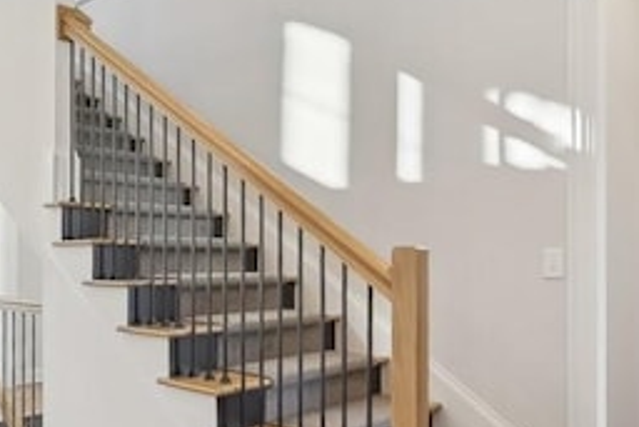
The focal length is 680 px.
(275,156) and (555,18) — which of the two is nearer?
(555,18)

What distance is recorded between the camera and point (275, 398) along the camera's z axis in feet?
8.87

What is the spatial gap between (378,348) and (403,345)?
1.43 metres

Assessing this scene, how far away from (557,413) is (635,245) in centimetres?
110

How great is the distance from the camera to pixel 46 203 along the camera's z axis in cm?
301

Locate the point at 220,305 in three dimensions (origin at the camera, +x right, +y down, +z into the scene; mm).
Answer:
(-472, 434, 3179)

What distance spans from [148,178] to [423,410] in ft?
7.09

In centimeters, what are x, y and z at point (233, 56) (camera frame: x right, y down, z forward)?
(-53, -92, 408)

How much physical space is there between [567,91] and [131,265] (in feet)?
6.05

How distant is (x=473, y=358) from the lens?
3147 millimetres

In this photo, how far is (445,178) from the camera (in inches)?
128

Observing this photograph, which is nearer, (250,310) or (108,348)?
(108,348)

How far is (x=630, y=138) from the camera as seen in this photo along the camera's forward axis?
12.0 ft

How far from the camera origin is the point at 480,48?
3195mm

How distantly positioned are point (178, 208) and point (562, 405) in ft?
6.35

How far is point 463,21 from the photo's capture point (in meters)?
3.25

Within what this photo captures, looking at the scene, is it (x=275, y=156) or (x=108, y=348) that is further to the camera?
(x=275, y=156)

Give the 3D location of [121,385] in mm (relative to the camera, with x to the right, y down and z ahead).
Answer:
(-832, 727, 2743)

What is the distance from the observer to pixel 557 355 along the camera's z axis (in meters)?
2.95

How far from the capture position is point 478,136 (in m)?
3.17

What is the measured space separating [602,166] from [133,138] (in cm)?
269
